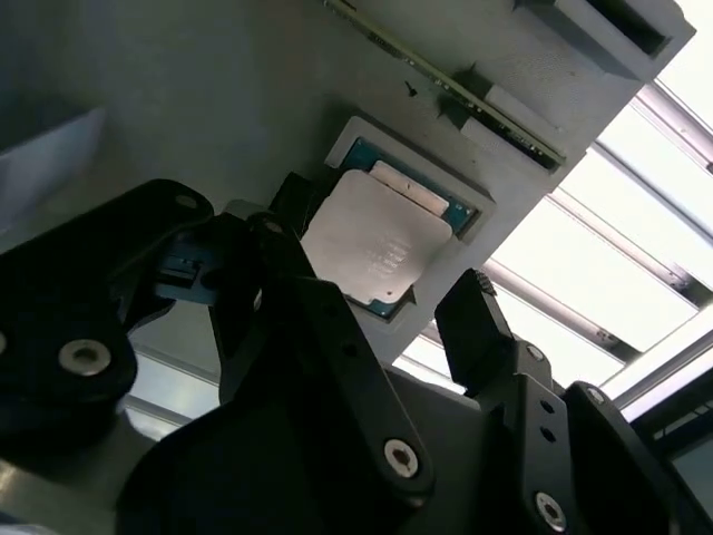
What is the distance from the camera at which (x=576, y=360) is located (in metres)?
0.21

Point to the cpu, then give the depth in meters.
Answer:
(377, 247), 0.150 meters

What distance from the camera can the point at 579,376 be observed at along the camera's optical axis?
0.21 m

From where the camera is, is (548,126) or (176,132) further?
(176,132)

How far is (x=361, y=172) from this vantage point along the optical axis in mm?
137

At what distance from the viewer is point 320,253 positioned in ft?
0.50

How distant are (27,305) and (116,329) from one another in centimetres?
1.2

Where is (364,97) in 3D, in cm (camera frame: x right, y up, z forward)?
(0.3, 5.2, 13.8)

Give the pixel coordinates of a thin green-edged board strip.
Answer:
[469,90]

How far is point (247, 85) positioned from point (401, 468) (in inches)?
4.68

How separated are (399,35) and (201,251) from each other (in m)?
0.09

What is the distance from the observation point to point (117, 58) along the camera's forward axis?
0.13 metres

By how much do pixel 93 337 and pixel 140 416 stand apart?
19.2 centimetres

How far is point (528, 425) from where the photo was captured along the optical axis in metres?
0.08

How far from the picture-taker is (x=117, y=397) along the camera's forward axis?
5.9 cm

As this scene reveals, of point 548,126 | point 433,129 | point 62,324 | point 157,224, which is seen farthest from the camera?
point 433,129

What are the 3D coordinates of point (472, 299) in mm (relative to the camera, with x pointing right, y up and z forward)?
(38, -11, 141)

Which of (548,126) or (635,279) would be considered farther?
(635,279)

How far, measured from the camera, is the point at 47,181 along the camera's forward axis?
0.13 meters
